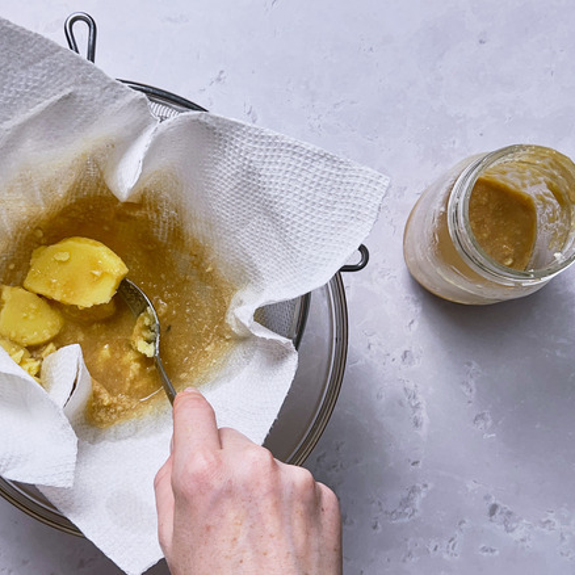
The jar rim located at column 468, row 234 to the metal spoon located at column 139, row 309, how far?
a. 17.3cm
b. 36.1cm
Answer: a
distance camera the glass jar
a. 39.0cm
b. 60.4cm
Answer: b
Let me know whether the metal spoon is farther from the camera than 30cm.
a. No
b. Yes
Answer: b
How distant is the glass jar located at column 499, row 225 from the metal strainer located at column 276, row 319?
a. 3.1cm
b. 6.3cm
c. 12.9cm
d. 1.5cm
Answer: c
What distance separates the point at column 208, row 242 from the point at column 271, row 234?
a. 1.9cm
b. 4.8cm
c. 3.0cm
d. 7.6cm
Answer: b
